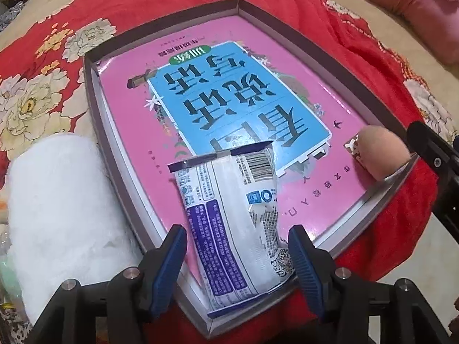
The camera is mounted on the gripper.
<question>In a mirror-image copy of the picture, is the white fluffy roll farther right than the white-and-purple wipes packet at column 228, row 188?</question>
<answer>yes</answer>
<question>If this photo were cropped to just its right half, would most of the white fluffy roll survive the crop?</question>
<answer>no</answer>
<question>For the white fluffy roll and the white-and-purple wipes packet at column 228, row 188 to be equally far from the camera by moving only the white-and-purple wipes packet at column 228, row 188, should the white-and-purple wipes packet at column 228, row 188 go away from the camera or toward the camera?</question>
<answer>toward the camera</answer>
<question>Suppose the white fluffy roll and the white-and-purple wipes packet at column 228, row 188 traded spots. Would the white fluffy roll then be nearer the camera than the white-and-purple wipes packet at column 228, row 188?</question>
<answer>no</answer>
